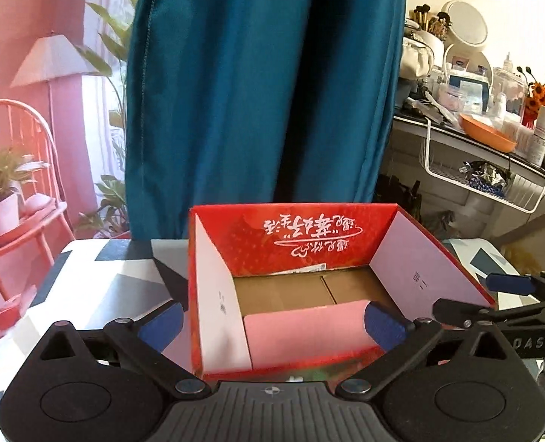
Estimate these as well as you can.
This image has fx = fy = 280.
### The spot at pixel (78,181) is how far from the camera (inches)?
26.7

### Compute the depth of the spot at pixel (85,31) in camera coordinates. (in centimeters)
50.8

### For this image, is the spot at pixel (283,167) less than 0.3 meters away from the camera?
no

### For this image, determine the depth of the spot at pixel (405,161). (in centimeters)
106.7

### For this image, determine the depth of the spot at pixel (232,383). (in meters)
0.058

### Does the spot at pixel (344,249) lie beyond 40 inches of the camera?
no

